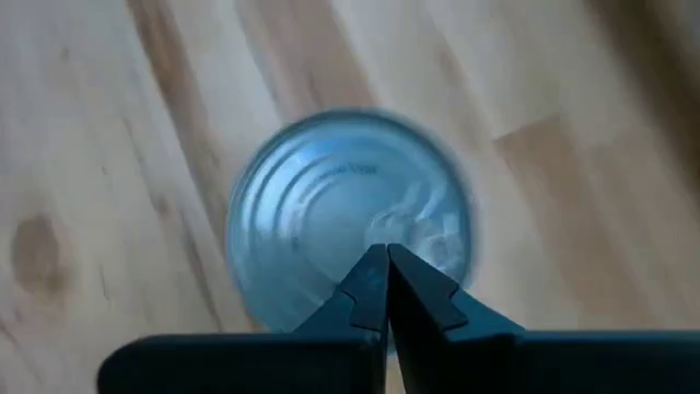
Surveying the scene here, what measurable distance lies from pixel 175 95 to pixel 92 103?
0.112 ft

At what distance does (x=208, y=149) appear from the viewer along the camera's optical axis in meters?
0.152

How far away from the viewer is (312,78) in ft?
0.531

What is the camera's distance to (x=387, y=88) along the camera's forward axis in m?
0.165

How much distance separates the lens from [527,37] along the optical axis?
6.98 inches

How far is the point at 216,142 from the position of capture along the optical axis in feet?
0.501

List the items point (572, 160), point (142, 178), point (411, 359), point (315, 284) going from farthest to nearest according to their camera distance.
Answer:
point (572, 160), point (142, 178), point (315, 284), point (411, 359)

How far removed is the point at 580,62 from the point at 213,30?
7.06 inches

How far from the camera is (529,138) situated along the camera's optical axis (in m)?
0.169

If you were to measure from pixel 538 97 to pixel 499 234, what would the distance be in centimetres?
7.1

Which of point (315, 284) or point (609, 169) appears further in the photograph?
point (609, 169)

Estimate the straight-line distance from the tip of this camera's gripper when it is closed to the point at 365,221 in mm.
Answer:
22

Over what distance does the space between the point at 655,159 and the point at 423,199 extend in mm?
133

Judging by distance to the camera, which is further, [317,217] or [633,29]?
[633,29]

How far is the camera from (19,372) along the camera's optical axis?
132 mm

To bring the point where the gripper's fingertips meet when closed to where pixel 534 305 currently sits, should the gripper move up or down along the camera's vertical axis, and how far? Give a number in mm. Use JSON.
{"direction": "down", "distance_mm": 29}

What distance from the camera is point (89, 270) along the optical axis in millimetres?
139

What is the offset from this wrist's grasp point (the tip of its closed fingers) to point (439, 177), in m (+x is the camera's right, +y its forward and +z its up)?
(0.020, 0.022, 0.026)

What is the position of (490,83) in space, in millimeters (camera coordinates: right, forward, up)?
(65, 171, 55)

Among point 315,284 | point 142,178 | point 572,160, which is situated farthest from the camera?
point 572,160

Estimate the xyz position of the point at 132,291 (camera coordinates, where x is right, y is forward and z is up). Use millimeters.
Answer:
(-89, 140, -37)

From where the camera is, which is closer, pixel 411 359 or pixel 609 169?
pixel 411 359

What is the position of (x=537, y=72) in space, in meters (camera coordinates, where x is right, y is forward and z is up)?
(0.090, 0.175, 0.062)

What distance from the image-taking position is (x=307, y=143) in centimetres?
12.7

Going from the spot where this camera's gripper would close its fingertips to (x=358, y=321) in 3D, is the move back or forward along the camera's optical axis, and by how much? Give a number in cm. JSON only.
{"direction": "back", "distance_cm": 4.8}

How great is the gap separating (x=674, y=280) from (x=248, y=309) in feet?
0.639

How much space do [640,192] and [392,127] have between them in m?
0.133
